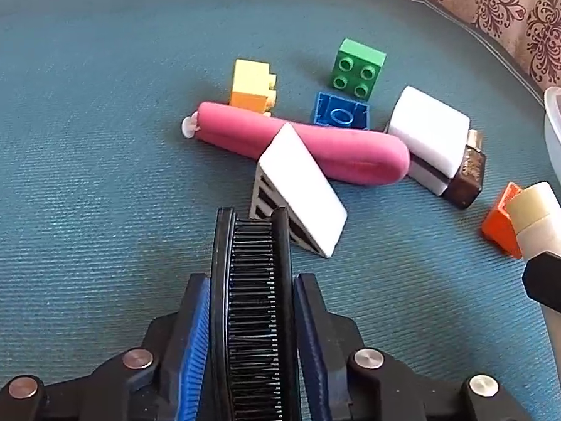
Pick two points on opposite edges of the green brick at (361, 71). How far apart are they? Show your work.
Actual size ≈ 3.0 cm
Edges: (335, 61), (376, 78)
Apparent size = √((376 − 335)² + (78 − 61)²) = 44 px
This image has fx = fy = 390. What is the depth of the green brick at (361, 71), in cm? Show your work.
Distance from the camera = focal length × actual size / apparent size = 390 × 3.0 / 44 = 26.6 cm
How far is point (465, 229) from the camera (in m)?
0.193
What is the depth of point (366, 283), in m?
0.165
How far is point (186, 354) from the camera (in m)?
0.081
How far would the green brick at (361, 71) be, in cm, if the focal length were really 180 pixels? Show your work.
Distance from the camera = focal length × actual size / apparent size = 180 × 3.0 / 44 = 12.3 cm
